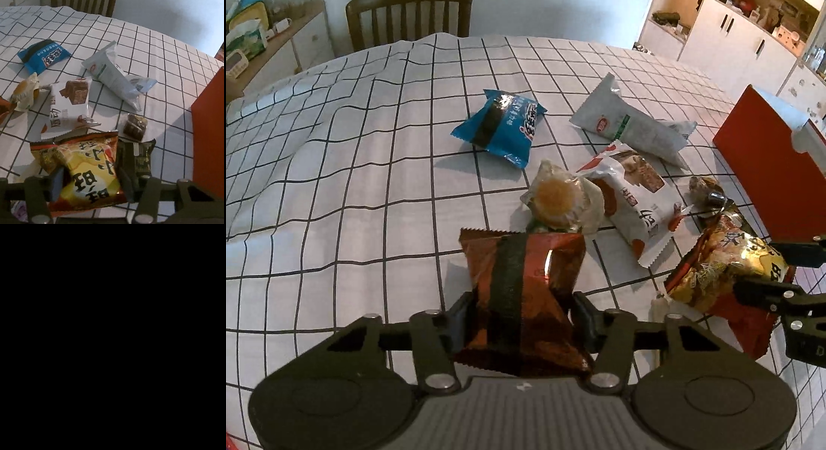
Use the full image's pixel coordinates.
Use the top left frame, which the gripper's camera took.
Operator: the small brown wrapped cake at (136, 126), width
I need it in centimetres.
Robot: 3.1 cm
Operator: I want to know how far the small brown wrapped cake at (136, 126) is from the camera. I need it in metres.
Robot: 0.232 m
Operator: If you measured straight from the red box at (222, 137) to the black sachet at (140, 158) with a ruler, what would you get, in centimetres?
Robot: 11.7 cm
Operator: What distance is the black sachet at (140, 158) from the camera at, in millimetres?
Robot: 208 mm
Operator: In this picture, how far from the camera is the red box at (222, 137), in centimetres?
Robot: 18.7 cm
